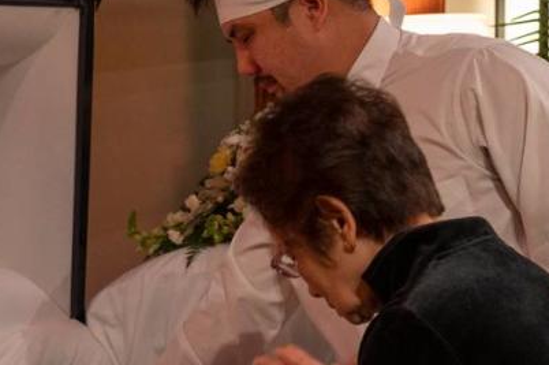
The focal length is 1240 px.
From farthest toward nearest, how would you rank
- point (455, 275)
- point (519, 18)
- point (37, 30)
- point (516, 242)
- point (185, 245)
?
point (519, 18), point (185, 245), point (37, 30), point (516, 242), point (455, 275)

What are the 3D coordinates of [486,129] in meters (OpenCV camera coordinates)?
(0.31, -0.08, 1.82)

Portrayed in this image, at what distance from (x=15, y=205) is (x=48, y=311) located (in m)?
0.22

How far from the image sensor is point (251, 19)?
187cm

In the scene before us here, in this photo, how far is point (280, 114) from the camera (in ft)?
4.14

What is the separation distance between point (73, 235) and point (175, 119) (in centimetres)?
58

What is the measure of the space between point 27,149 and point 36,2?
1.01 feet

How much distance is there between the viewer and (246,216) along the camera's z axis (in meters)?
2.28

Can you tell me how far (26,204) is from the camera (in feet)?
7.85

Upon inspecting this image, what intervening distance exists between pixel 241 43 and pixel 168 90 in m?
0.98

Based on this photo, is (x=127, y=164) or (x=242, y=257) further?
(x=127, y=164)

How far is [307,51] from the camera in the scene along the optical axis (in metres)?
1.89

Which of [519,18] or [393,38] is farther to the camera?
[519,18]

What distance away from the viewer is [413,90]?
6.23ft

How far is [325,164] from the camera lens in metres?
1.21

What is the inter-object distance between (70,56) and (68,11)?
83 millimetres

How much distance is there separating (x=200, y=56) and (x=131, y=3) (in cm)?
25

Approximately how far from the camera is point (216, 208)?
2.68 m

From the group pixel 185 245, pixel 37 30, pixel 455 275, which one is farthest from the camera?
pixel 185 245

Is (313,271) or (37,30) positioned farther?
(37,30)

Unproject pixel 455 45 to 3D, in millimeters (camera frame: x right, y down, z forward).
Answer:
(279, -210, 1925)

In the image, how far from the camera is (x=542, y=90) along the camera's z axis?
180 centimetres

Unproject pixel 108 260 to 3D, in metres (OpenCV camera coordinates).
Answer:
(-0.38, 0.18, 2.82)
